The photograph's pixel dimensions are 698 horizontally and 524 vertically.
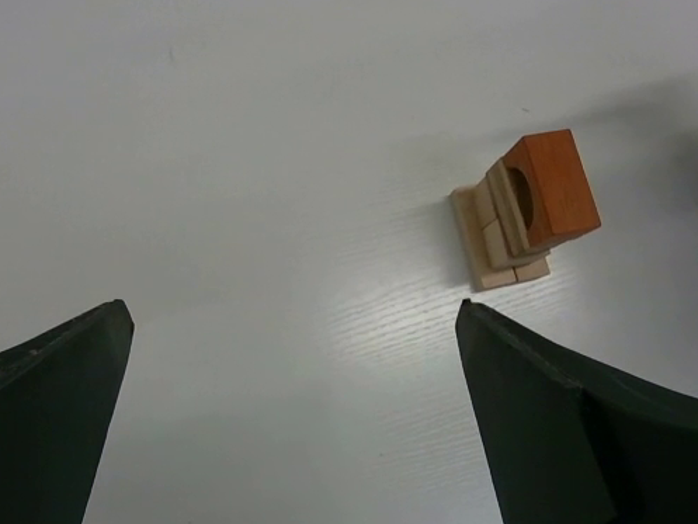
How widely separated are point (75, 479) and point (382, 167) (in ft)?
1.095

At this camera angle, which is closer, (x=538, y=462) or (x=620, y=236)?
(x=538, y=462)

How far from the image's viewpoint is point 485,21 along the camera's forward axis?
1.471 feet

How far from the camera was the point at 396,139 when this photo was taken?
419 mm

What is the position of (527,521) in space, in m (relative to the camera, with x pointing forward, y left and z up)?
(0.105, -0.033, -0.048)

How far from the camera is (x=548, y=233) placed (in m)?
0.310

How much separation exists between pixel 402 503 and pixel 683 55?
416 mm

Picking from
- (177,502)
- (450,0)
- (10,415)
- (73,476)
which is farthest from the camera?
(450,0)

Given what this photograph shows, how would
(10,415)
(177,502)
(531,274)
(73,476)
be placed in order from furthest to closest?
(531,274), (177,502), (73,476), (10,415)

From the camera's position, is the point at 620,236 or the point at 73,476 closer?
the point at 73,476

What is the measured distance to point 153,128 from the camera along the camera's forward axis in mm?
404

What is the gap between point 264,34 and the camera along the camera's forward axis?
0.429 m

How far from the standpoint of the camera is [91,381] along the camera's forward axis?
0.119 m

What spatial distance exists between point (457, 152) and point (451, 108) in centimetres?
3.6

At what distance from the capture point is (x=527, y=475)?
0.342 ft

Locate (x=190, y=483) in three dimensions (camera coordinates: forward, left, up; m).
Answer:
(0.356, 0.104, -0.144)

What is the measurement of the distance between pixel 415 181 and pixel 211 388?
8.19 inches

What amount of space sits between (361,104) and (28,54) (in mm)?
263

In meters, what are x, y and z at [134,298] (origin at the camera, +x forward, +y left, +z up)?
(0.377, 0.150, -0.025)

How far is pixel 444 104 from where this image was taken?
429 millimetres

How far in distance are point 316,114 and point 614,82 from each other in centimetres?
24.1

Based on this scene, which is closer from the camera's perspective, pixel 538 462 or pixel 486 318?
pixel 538 462

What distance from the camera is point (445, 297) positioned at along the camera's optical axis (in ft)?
1.305
